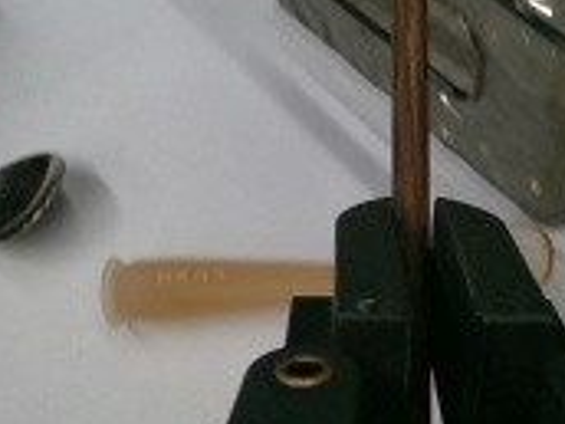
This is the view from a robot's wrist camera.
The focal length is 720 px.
Tell me the distance from the camera to the spot at (100, 244). Measure in centimeters. No need to be exact. Tell me briefly. Answer: 24 cm from the camera.
Tell me the distance from the camera to the spot at (90, 80). Measure in centimeters. No need to be exact. Tell me briefly. Answer: 28 cm from the camera.
Tell me the distance from the camera to the spot at (31, 100). Measure in centimeters. No need to be exact. Tell me briefly. Answer: 28 cm from the camera.
